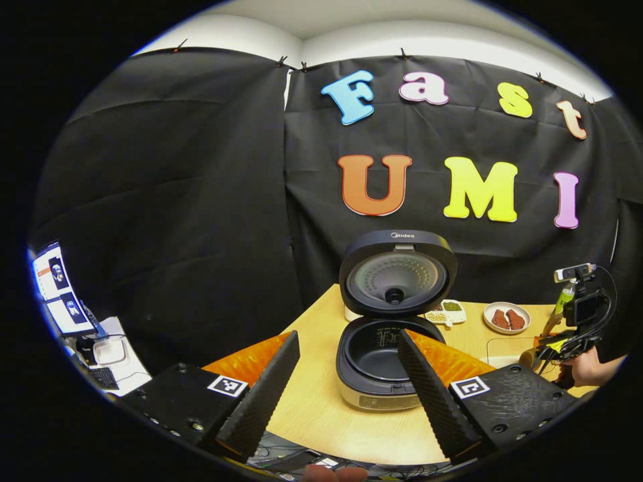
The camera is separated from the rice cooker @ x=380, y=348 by 455 mm.
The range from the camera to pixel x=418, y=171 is 757 mm.
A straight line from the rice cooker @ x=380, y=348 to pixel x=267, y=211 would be 752 mm long.
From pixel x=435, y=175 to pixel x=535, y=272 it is 672 mm.
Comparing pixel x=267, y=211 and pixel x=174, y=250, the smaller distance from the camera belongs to pixel x=174, y=250.
